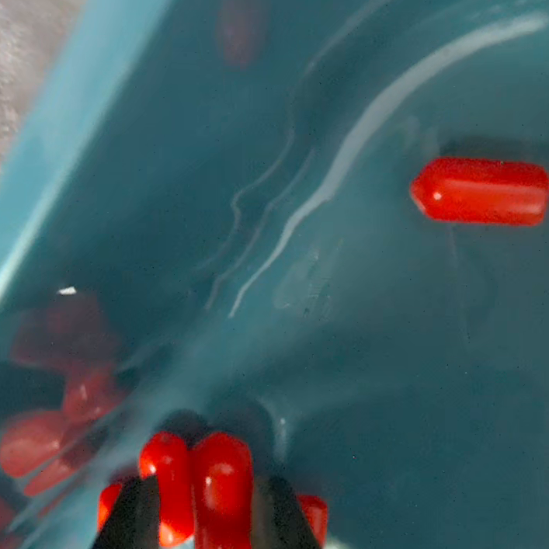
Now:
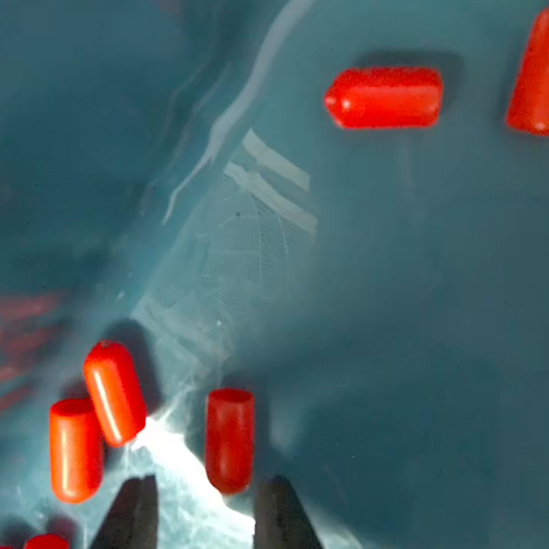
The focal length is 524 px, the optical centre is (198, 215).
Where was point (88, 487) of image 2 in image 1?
out of view
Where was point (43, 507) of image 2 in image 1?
out of view
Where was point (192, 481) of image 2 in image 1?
out of view
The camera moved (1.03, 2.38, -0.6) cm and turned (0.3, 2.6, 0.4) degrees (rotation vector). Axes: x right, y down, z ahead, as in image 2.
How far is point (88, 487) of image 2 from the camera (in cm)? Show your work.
In image 1: out of view, so can't triangulate
Estimated depth: about 10.9 cm
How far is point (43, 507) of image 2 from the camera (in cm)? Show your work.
In image 1: out of view, so can't triangulate
Estimated depth: about 12.0 cm
